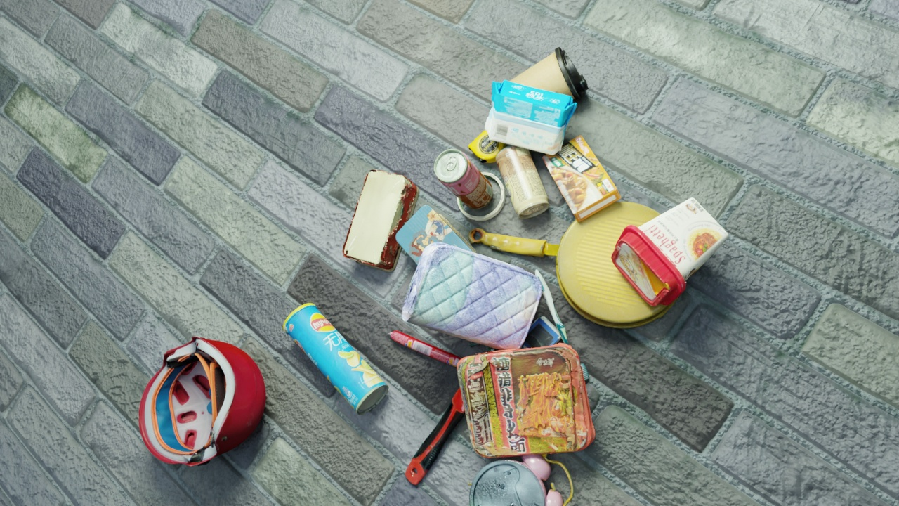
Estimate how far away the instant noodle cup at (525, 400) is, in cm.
97.6
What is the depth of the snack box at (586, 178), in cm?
103.4
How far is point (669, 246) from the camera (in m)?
0.857
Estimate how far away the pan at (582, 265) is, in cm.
103.5
